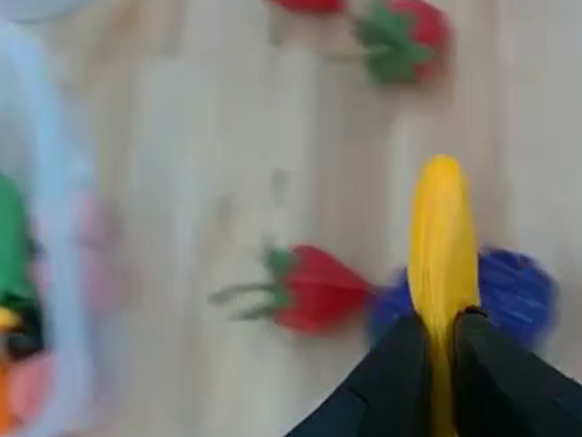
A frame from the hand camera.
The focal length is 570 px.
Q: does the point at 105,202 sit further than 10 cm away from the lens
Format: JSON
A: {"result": true}
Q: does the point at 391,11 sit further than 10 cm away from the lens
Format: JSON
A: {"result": true}
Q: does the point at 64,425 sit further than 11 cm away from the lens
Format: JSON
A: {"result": true}
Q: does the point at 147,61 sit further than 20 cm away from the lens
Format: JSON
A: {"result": true}
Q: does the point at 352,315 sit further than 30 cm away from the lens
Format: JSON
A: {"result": false}
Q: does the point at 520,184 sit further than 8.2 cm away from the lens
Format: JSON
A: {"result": true}
